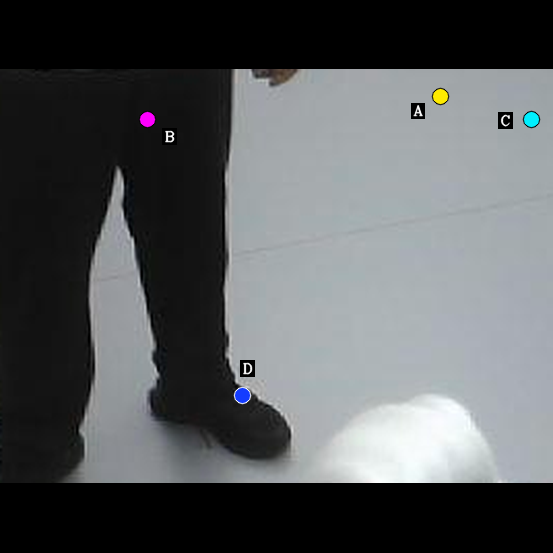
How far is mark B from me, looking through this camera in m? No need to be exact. 1.4 metres
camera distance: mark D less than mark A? yes
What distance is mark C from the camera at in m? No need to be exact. 2.9 metres
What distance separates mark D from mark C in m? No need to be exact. 1.5 metres
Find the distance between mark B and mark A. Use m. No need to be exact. 1.8 metres
